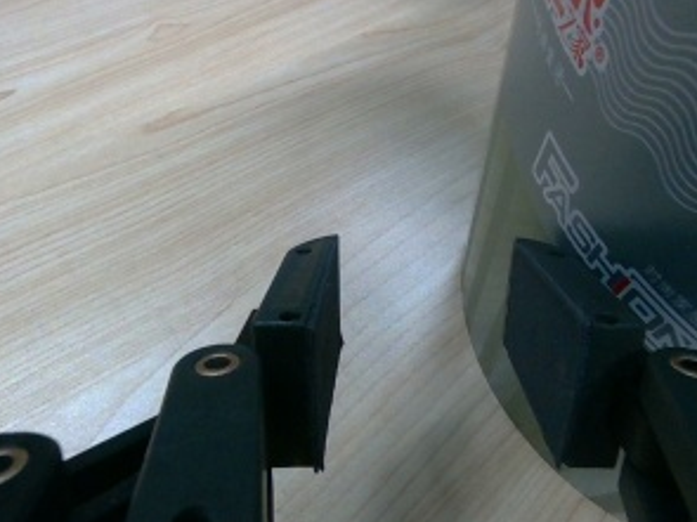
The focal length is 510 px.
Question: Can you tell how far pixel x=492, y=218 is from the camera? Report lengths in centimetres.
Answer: Approx. 13.3 centimetres

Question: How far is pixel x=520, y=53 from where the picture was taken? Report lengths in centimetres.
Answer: Approx. 9.6 centimetres

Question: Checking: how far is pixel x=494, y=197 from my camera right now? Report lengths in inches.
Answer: Approx. 5.1 inches

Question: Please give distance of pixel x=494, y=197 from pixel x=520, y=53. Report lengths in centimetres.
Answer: Approx. 4.0 centimetres

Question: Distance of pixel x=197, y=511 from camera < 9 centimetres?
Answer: Yes

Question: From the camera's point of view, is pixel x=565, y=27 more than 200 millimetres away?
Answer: No

